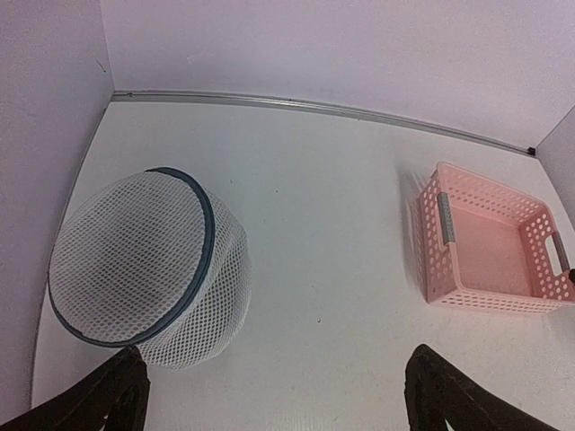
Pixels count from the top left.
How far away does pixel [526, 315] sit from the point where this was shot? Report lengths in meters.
approximately 0.392 meters
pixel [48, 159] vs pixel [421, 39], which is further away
pixel [421, 39]
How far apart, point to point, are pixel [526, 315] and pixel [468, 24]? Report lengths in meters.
approximately 0.544 meters
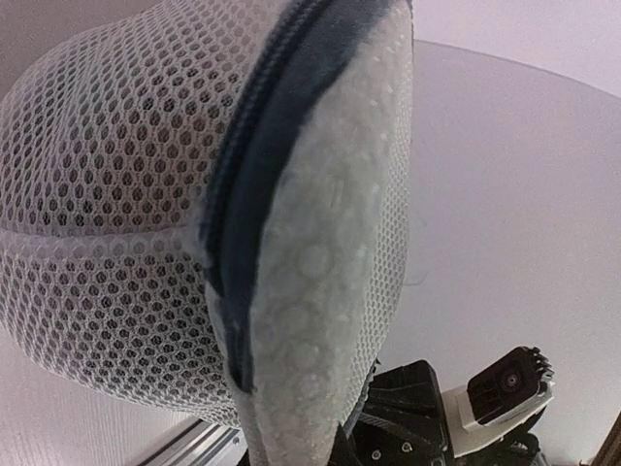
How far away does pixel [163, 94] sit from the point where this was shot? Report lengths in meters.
approximately 0.072 meters
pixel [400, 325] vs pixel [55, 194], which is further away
pixel [400, 325]
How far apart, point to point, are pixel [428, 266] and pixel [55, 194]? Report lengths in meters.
approximately 0.782 meters
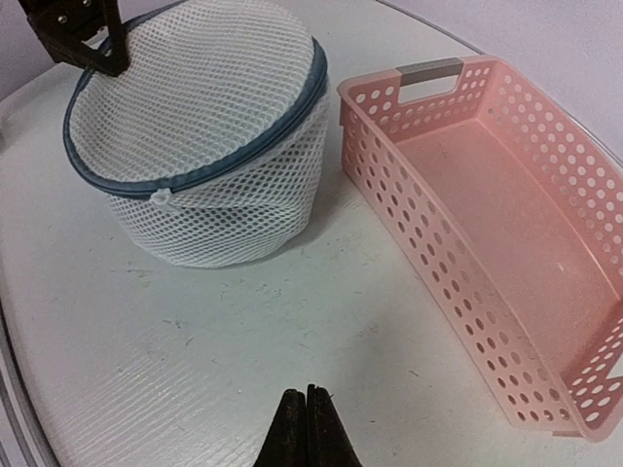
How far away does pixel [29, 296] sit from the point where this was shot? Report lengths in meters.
approximately 0.225 meters
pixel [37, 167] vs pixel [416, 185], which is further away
pixel [37, 167]
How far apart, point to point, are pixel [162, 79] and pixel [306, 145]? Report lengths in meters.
approximately 0.106 meters
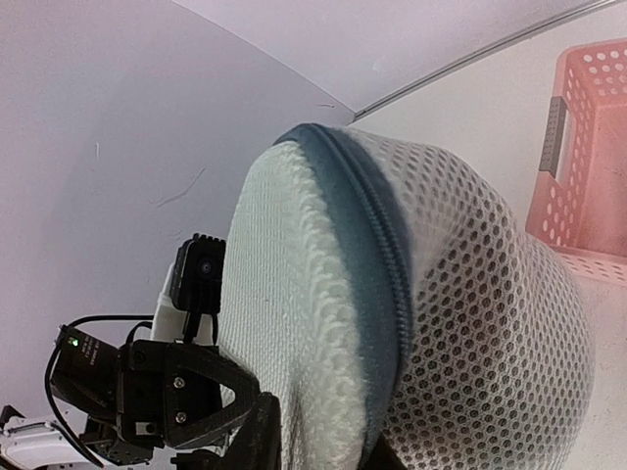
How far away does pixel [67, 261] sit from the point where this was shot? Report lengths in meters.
approximately 0.483 meters
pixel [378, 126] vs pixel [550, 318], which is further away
pixel [378, 126]
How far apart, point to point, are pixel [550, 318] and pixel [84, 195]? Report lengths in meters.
approximately 0.638 meters
